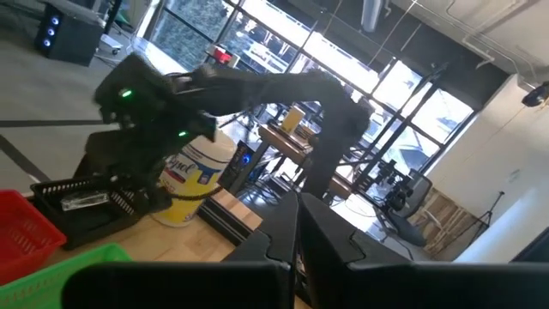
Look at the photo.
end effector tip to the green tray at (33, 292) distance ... 37.2 cm
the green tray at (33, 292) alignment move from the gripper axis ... left 28.4 cm / down 19.3 cm
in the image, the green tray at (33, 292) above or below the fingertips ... below
